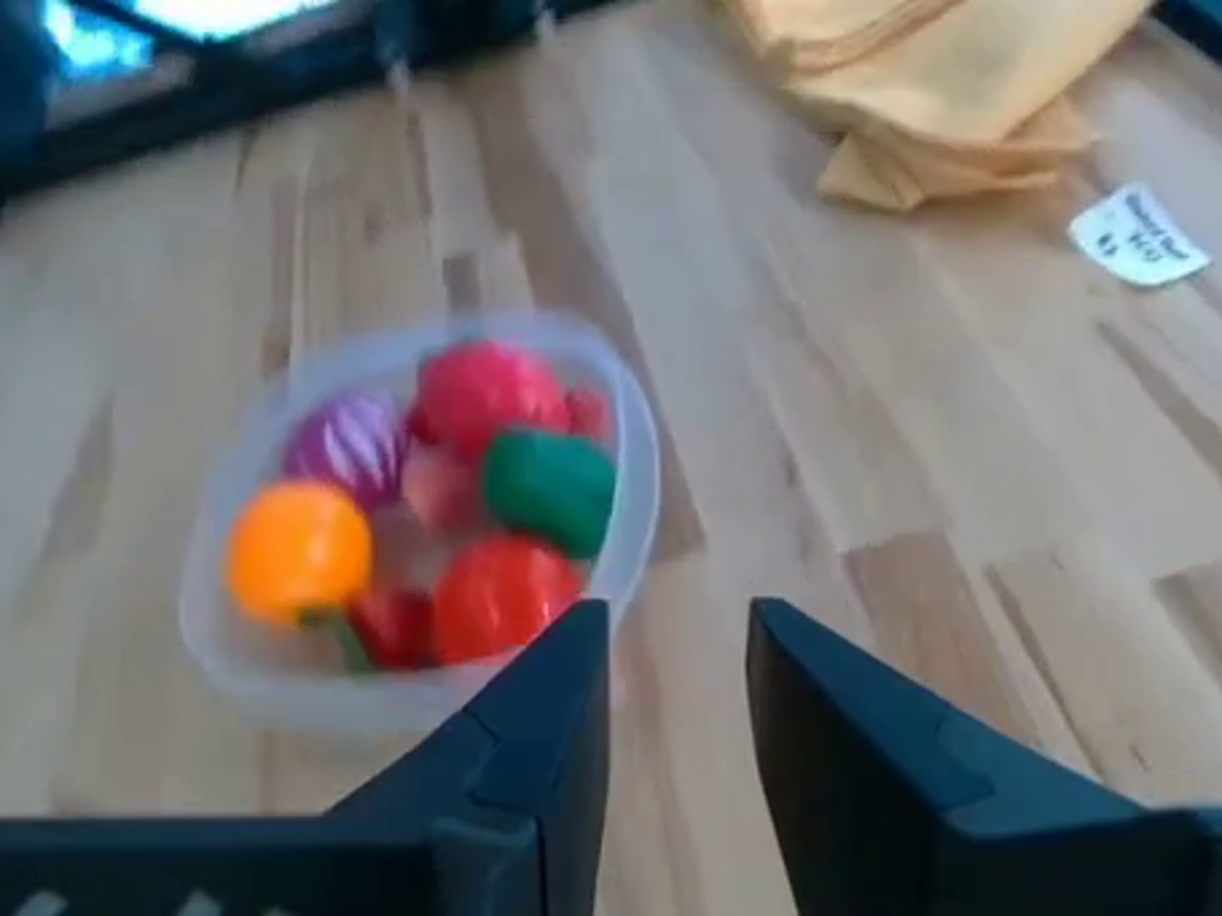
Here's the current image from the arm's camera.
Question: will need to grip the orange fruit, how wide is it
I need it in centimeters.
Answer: Best guess: 5.1 cm.

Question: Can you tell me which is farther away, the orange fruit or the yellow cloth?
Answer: The farther one is the yellow cloth.

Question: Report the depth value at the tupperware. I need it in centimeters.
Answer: Depth: 34.0 cm.

